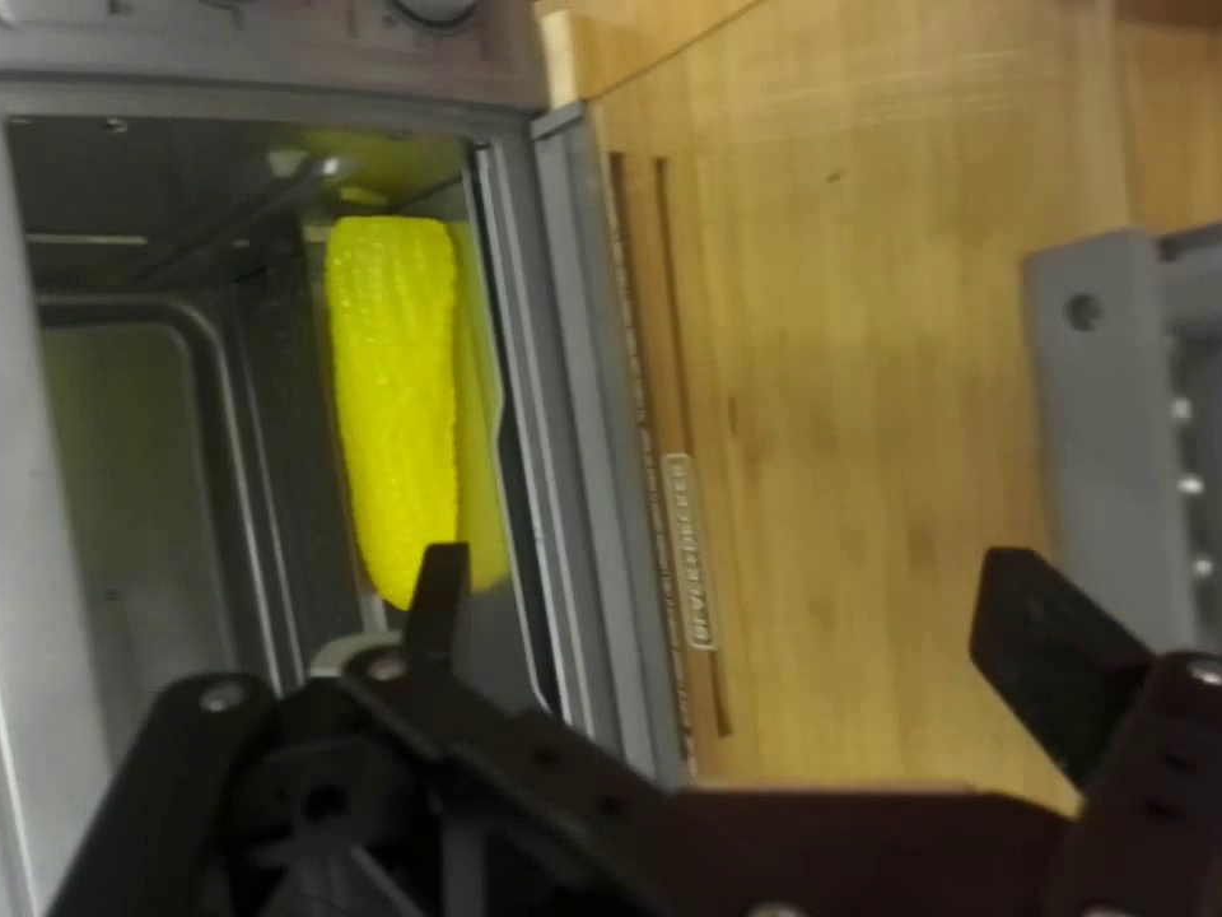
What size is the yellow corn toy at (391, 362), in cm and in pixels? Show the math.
Physical size ~ 15.5 cm
Edges: (390, 216), (394, 605)
Size in the image = sqrt((394 - 390)**2 + (605 - 216)**2) = 389 px
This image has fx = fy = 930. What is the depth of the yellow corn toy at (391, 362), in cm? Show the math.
Depth = focal length * physical size / size in the image = 930 * 15.5 / 389 = 37.1 cm
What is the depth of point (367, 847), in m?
0.115
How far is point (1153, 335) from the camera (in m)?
0.172
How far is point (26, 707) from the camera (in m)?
0.233
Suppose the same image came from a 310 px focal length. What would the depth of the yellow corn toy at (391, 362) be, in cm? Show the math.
Depth = focal length * physical size / size in the image = 310 * 15.5 / 389 = 12.4 cm
